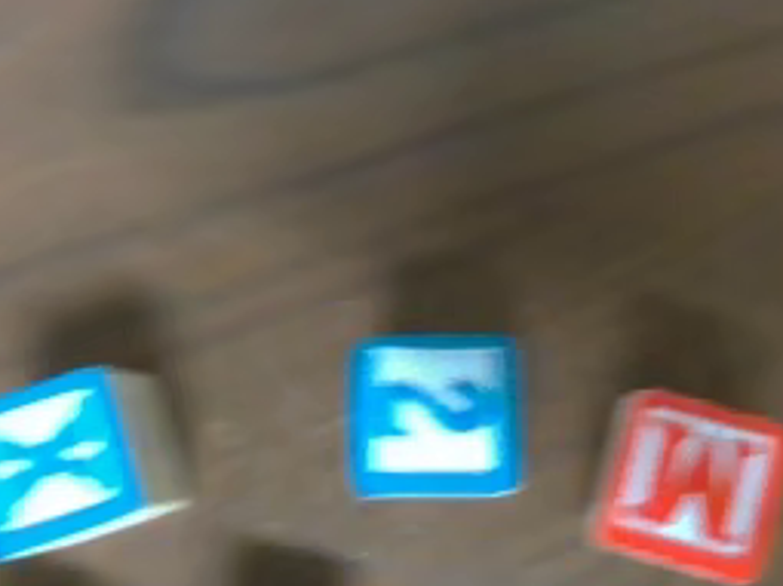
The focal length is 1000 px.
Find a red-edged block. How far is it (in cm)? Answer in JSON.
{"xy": [701, 458], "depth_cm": 18.4}
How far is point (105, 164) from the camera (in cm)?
23.0
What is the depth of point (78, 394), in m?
0.193
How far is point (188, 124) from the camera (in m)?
0.230
